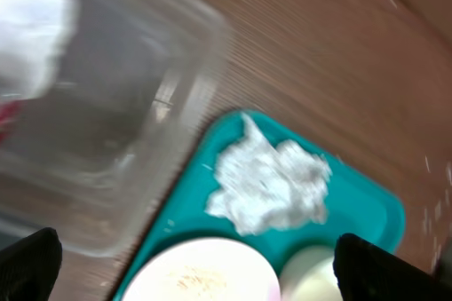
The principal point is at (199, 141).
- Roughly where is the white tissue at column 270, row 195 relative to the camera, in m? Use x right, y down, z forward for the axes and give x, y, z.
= (0.079, 0.060, 0.321)
